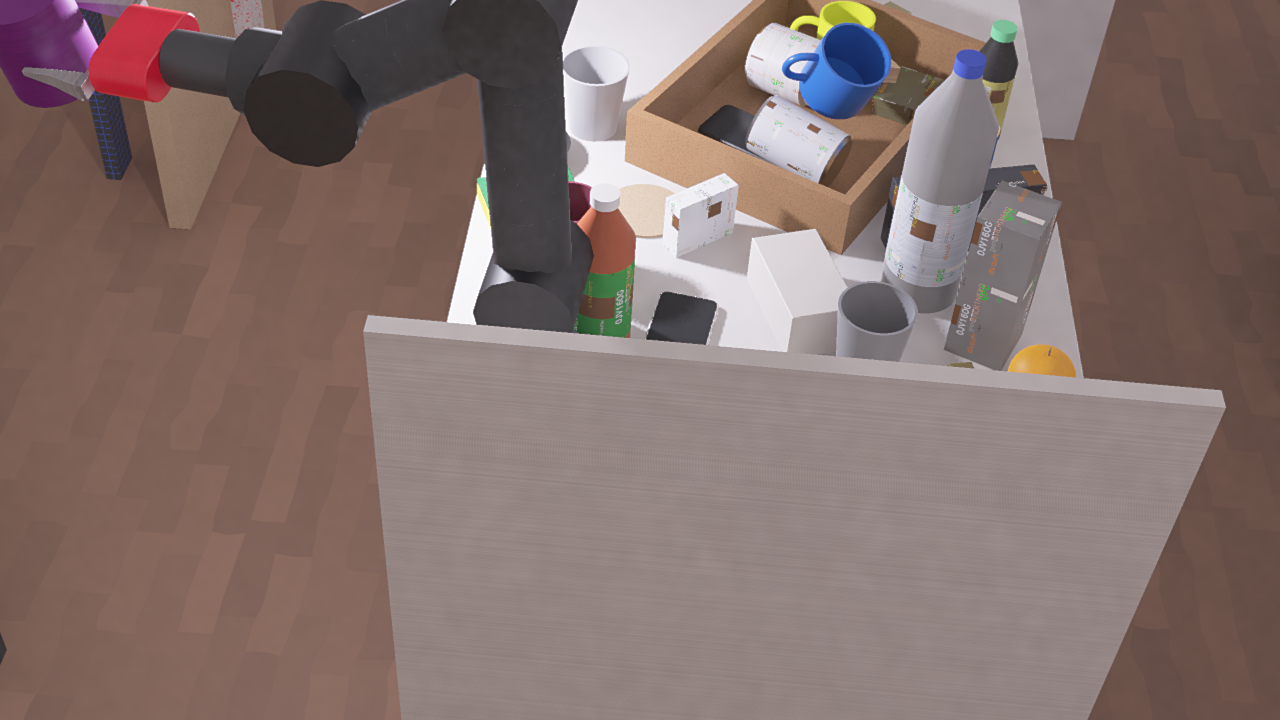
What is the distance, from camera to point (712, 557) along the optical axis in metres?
1.510

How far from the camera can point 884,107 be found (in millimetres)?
2048

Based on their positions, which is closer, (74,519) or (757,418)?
(757,418)

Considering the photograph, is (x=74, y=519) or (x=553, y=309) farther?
(x=74, y=519)

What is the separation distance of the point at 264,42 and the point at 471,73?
0.605 feet

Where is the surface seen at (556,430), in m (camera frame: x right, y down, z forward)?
(-0.073, 0.062, 1.403)

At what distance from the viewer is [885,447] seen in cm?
138.7

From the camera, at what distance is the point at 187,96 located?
10.089ft

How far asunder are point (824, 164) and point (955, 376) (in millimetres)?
609

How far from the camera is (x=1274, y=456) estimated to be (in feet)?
9.462

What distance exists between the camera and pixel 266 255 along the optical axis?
3.132m

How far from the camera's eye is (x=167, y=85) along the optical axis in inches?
56.76

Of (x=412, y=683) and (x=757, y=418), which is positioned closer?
(x=757, y=418)

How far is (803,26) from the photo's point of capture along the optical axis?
219.1 centimetres

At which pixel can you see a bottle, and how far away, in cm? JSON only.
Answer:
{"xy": [942, 187], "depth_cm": 167.8}

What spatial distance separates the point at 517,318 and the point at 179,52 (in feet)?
1.294

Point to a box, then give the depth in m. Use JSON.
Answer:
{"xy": [903, 95], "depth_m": 2.050}

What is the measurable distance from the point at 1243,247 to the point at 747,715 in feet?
6.741

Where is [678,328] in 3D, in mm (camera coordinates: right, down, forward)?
(42, -34, 1753)
